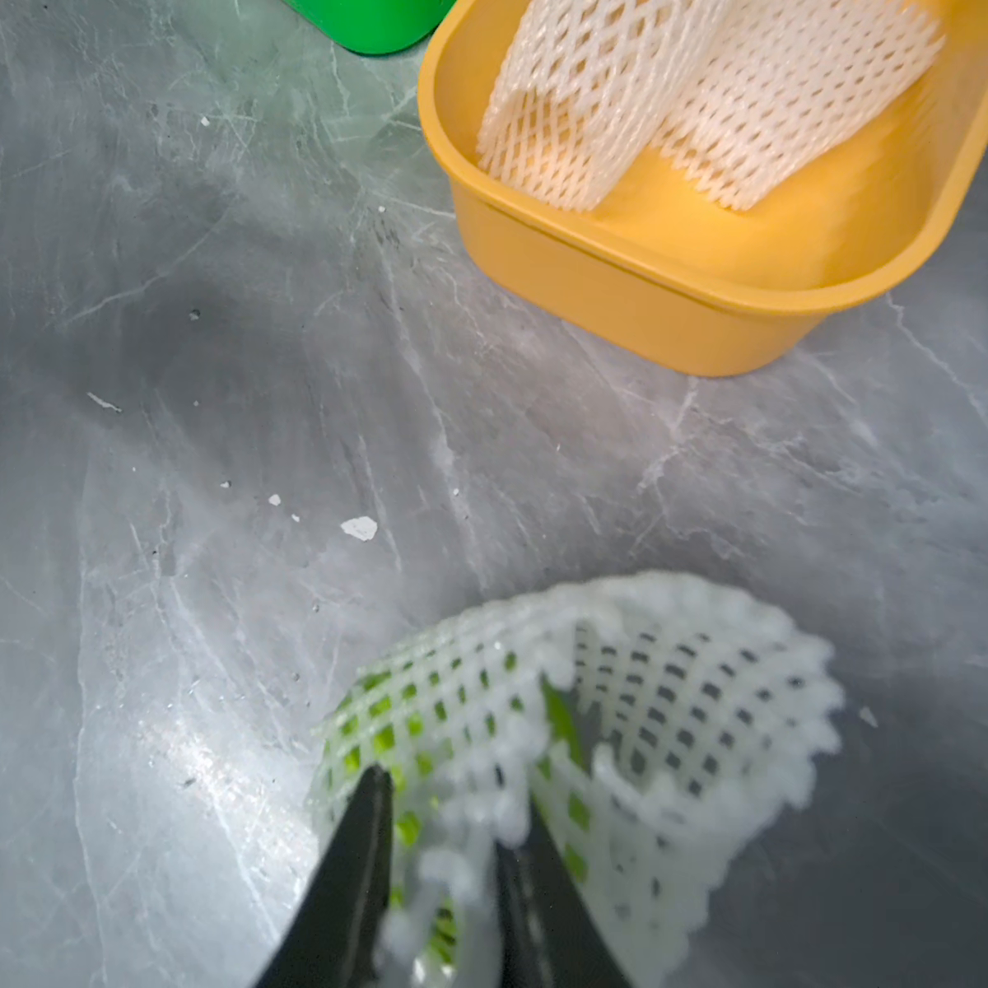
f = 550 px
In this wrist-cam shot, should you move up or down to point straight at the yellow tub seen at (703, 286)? Up.
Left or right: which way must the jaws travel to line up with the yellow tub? Right.
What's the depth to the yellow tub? Roughly 5.9 inches.
